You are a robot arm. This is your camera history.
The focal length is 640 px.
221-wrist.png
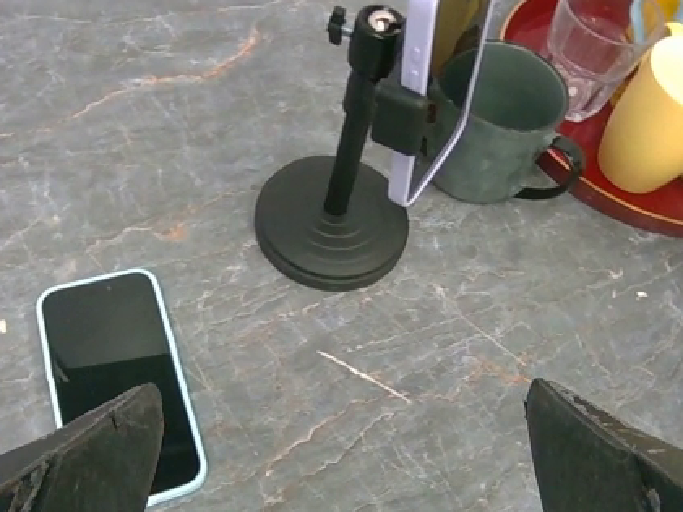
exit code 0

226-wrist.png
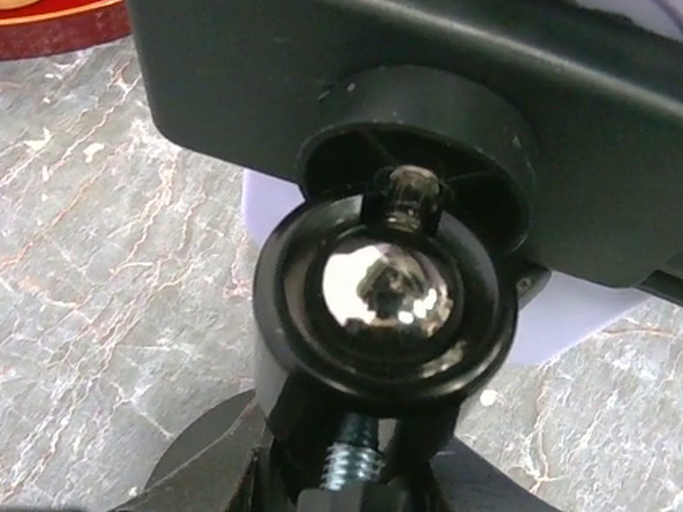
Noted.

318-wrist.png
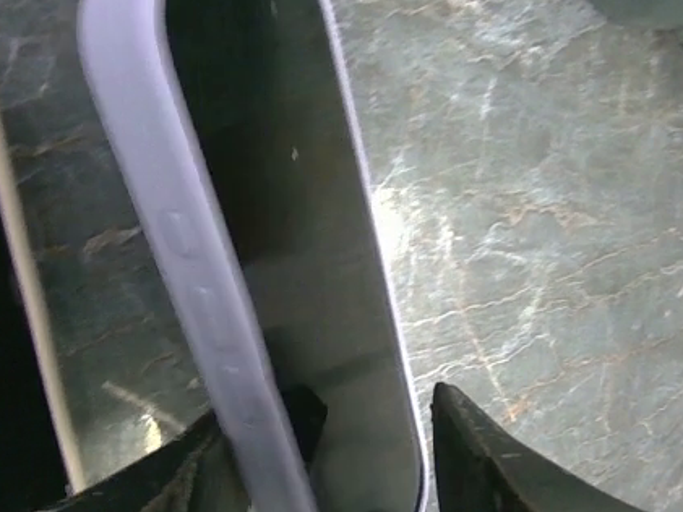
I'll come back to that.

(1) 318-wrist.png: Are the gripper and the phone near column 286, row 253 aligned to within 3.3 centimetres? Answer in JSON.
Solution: {"result": false}
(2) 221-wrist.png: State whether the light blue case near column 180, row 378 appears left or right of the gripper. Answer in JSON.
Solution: {"result": "left"}
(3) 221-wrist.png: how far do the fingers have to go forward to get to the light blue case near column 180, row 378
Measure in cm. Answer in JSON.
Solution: {"result_cm": 13.9}
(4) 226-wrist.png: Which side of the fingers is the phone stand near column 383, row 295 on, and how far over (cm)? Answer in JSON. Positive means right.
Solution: {"right_cm": 0.5}
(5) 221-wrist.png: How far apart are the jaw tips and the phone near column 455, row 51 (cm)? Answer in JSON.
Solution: {"result_cm": 20.6}
